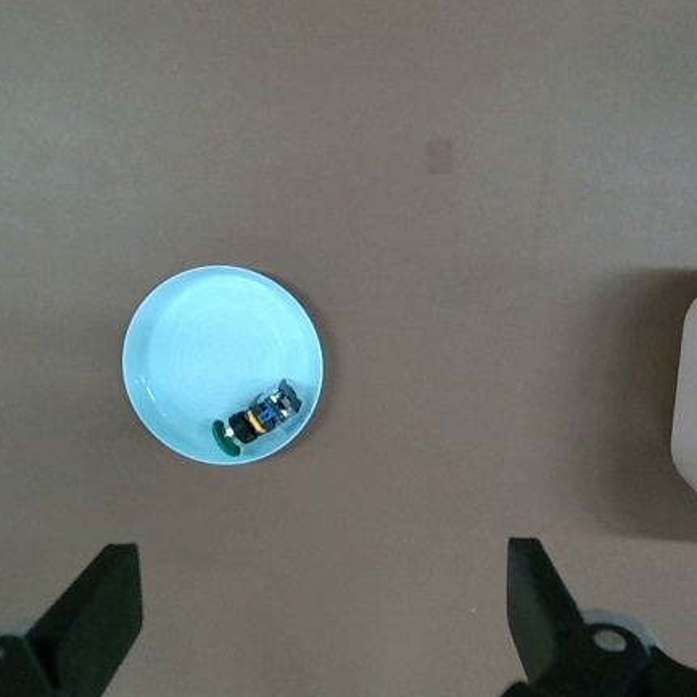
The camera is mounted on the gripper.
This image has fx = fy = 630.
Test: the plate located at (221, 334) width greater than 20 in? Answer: No
